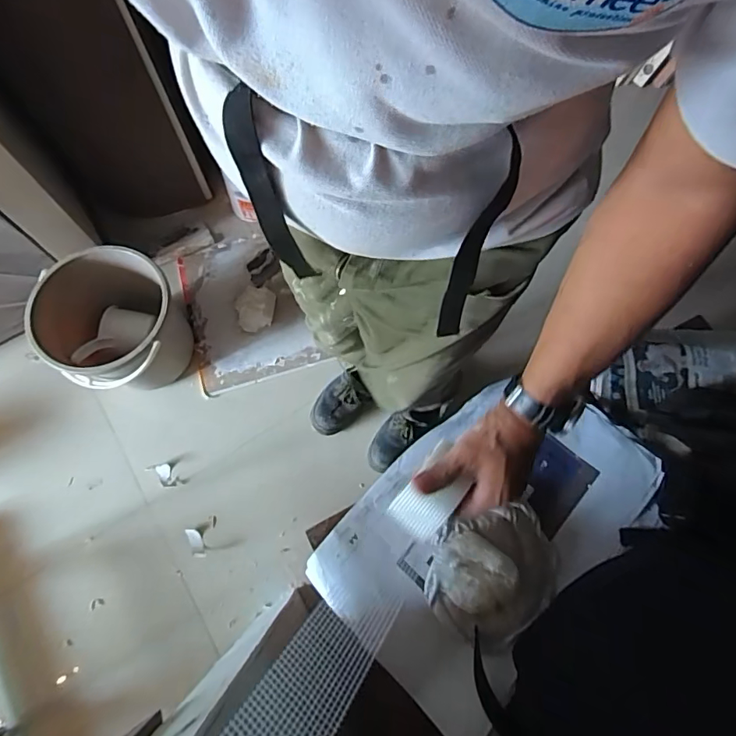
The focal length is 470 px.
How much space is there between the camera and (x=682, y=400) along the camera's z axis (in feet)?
2.513

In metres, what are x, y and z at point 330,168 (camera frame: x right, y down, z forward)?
(-0.023, -0.123, 0.281)

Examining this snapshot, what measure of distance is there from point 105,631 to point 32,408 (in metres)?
0.588

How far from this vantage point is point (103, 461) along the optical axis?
120.8cm

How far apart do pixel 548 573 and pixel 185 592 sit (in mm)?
832

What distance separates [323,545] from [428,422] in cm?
46.8

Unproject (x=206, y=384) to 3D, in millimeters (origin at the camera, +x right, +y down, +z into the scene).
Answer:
(-441, 41, 1289)

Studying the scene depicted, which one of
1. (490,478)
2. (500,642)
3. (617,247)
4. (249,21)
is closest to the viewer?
(249,21)

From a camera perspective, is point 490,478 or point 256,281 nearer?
point 490,478

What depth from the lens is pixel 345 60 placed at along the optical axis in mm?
187

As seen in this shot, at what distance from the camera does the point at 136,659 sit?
3.427 feet

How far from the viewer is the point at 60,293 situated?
106.8 cm

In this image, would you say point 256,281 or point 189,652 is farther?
point 256,281

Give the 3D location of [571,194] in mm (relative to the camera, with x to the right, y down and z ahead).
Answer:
(177, -151, 401)

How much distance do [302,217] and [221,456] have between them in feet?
3.401

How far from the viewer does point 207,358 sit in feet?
4.263

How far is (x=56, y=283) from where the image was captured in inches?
41.68

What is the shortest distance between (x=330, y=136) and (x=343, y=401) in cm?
96.8

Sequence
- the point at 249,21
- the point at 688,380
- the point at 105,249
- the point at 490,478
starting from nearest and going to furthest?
the point at 249,21 → the point at 490,478 → the point at 688,380 → the point at 105,249

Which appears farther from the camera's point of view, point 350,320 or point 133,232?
point 133,232

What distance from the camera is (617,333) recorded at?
373 mm

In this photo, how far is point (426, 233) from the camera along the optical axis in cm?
34.3

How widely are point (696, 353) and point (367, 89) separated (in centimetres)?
81.6
